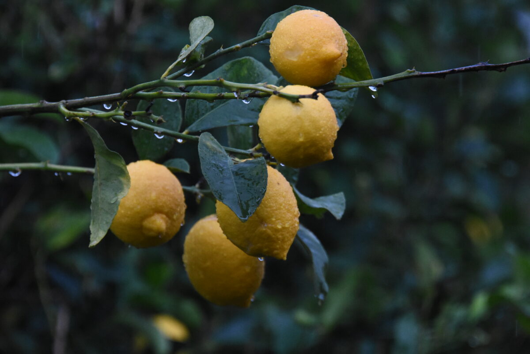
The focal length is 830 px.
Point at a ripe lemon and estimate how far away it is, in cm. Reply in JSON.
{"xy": [265, 221], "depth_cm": 62.5}
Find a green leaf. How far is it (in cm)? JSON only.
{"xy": [105, 185], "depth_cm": 64.3}
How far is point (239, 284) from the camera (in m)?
0.723
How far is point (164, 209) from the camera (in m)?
0.679
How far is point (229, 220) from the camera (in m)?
0.632
